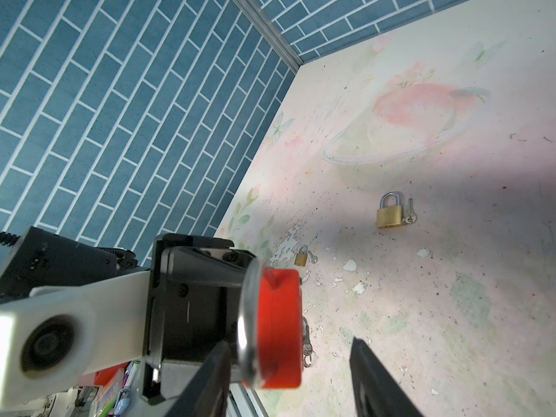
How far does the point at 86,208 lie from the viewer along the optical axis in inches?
24.22

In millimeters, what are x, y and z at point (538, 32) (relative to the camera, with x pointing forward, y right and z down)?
(294, 329, -208)

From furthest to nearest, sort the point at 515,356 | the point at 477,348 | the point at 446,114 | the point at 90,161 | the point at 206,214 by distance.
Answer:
the point at 206,214 → the point at 90,161 → the point at 446,114 → the point at 477,348 → the point at 515,356

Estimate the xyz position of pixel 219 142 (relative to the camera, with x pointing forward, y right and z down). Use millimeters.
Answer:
(755, -183, -190)

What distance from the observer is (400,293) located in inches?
11.19

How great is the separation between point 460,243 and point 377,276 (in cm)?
10.3

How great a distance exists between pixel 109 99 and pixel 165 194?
24.9 centimetres

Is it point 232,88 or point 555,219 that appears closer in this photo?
point 555,219

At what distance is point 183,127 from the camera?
693 mm

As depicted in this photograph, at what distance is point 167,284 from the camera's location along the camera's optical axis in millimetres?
148

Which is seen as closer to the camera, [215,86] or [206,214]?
[215,86]

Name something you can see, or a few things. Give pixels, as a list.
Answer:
- key (305,346)

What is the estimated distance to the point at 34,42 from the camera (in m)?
0.52

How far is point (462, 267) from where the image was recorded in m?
0.25

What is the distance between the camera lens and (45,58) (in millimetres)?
529

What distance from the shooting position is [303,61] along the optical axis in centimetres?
81.6

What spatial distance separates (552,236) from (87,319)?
1.190 feet

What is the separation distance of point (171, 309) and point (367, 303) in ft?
0.84
